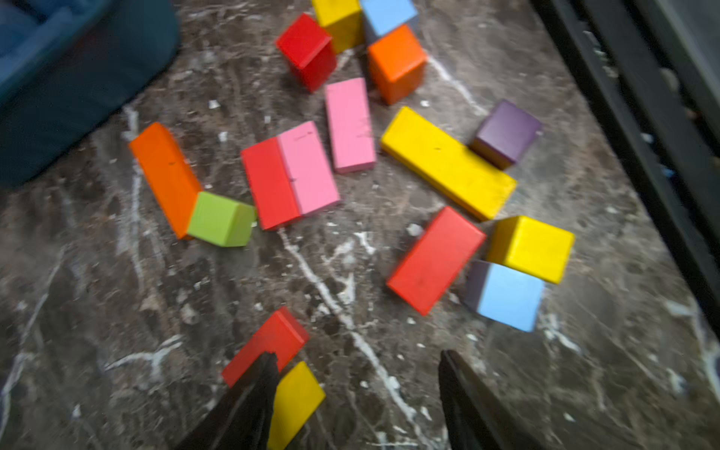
Query: Pulling a string tight with the green cube seen at [221, 222] as the anchor and the purple cube seen at [506, 135] as the far end, which way does it stretch in the image, left or right?
Result: right
Query: If a printed copy of the photo were rotated by 180 degrees once, where would the purple cube seen at [506, 135] be, right or left?
Result: left
Query: If the picture were rotated 90 degrees clockwise, would the green cube seen at [221, 222] appear below or above the yellow cube seen at [531, 246]?
Result: above
